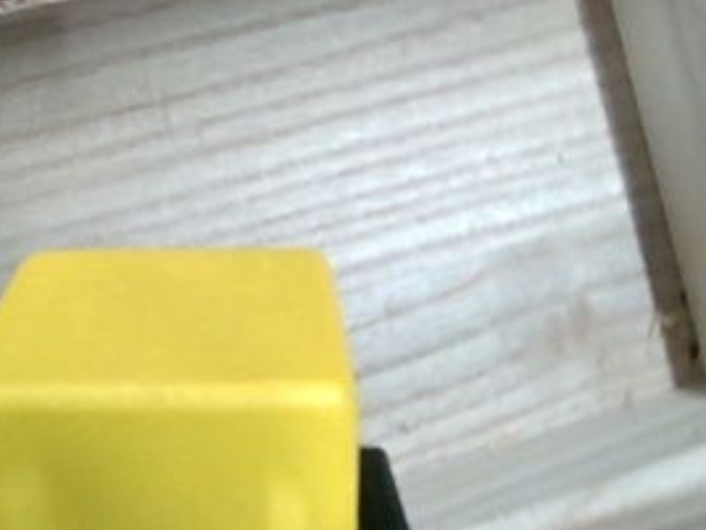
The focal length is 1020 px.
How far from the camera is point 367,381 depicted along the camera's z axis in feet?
0.955

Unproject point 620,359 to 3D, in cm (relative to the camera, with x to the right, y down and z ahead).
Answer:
(7.5, 2.6, 30.7)

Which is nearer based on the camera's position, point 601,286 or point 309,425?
point 309,425

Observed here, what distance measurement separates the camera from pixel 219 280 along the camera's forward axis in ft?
0.519

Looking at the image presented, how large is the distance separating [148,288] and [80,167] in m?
0.123

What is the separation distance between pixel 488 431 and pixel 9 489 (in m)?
0.194

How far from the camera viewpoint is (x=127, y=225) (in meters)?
0.271

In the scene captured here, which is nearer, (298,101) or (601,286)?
(298,101)

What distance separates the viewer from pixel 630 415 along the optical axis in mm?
301

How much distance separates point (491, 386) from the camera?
299 mm

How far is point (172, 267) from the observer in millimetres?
163

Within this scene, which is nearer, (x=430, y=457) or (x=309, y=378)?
(x=309, y=378)

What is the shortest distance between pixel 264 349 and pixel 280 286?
0.022 m

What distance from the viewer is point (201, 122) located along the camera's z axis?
0.895 feet

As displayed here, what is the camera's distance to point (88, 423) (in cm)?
12.3

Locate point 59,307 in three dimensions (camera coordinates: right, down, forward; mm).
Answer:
(-43, 6, 147)

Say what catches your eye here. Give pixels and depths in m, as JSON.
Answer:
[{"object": "pale-wood drawer floor", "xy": [185, 183], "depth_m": 0.273}, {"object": "yellow block", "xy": [154, 483], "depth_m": 0.126}]

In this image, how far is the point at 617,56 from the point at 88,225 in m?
0.158
